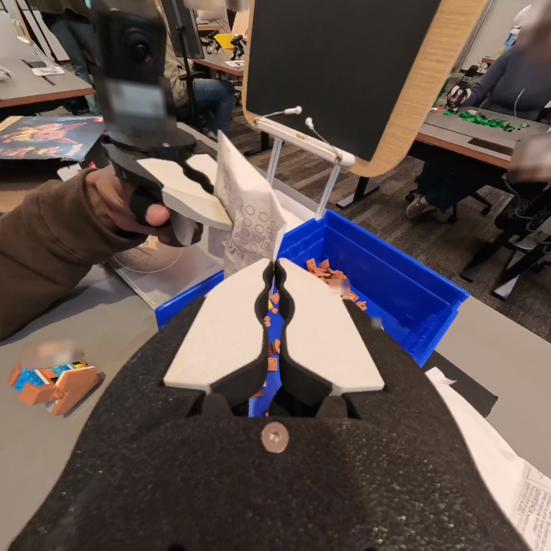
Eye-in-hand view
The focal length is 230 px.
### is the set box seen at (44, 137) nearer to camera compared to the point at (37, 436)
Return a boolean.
False

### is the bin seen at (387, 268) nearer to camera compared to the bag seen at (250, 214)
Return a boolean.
False

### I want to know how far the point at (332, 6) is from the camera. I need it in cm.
Approximately 29.8 centimeters.

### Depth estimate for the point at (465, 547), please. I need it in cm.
Approximately 3.8 centimeters.

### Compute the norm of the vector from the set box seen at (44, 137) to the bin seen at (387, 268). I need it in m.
Approximately 0.805 meters.

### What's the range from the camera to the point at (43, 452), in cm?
Approximately 24.1 centimeters.

